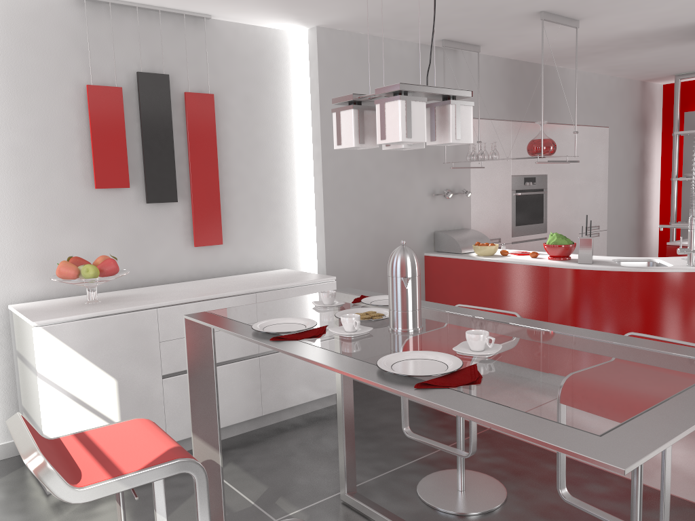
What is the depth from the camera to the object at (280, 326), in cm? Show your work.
Edges: (251, 327), (316, 323)
Real size across the view ~ 21.5 cm
Apparent size = sqrt((316 - 251)**2 + (327 - 323)**2) = 65 px
Focal length ~ 600 px
Depth = focal length * real size / apparent size = 600 * 21.5 / 65 = 198.5 cm
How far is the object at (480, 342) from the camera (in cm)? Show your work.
Edges: (466, 340), (495, 340)
Real size across the view ~ 7.8 cm
Apparent size = 495 - 466 = 29 px
Depth = focal length * real size / apparent size = 600 * 7.8 / 29 = 161.4 cm
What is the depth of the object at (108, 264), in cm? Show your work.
Edges: (93, 264), (118, 264)
Real size across the view ~ 13.4 cm
Apparent size = 118 - 93 = 25 px
Depth = focal length * real size / apparent size = 600 * 13.4 / 25 = 321.6 cm
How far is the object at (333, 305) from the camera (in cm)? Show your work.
Edges: (312, 302), (345, 302)
Real size across the view ~ 13.1 cm
Apparent size = 345 - 312 = 33 px
Depth = focal length * real size / apparent size = 600 * 13.1 / 33 = 238.2 cm
